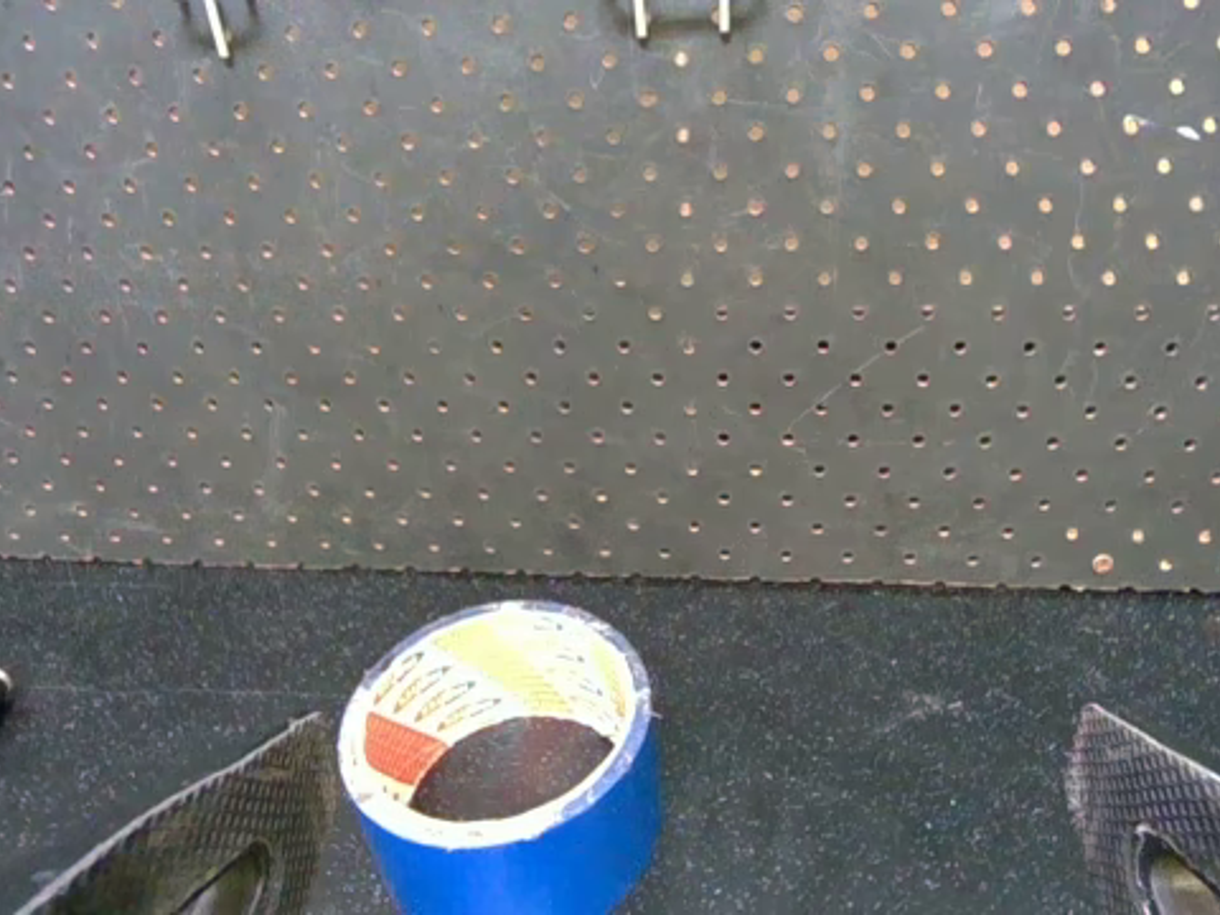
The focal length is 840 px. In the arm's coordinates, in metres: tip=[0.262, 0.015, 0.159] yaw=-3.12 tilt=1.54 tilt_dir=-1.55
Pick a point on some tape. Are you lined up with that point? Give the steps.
Tape: at (504, 761)
Spot straight below the gripper: below the image
Gap right in the image ~ -0.074 m
Gap up in the image ~ 0.121 m
Image right, in the arm's axes = (cos(yaw), sin(yaw)) = (cos(-3.12), sin(-3.12)) = (-1.000, -0.022)
Image up, in the arm's axes = (-sin(yaw), cos(yaw)) = (0.022, -1.000)
Move = gap right * image right + gap up * image up = -0.074 * (-1.000, -0.022) + 0.121 * (0.022, -1.000) = (0.077, -0.119) m
Goal = tip + move = (0.262, 0.015) + (0.077, -0.119) = (0.339, -0.104) m
Length of the move = sqrt(0.077**2 + (-0.119)**2) = 0.142 m
Lined up (within 0.02 m)? 0.142 >= 0.02, so no
